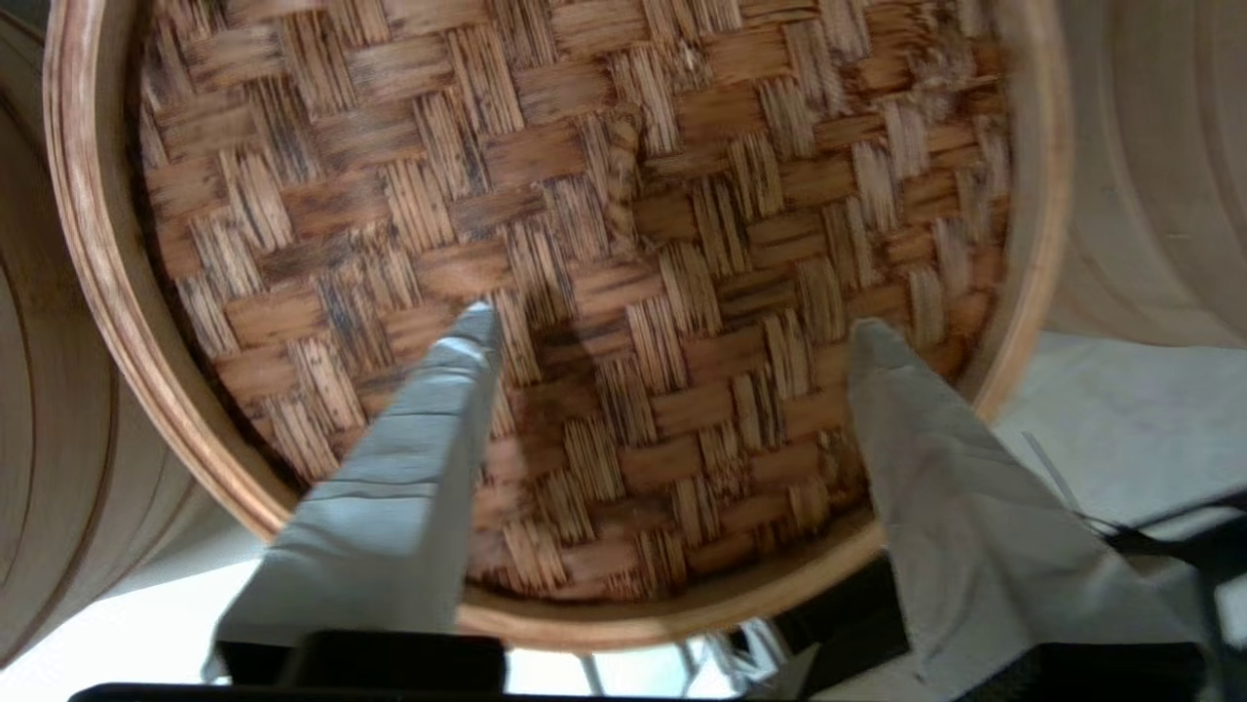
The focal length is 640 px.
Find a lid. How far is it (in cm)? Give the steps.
Location: (603, 244)
Edge pixels: (174, 307), (995, 307)
Size in the image = 995 - 174 = 821 px
True size ~ 24.0 cm
Depth = focal length * true size / size in the image = 640 * 24.0 / 821 = 18.7 cm
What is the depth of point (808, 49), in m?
0.18
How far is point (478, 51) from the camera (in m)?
0.16
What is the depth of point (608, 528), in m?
0.19
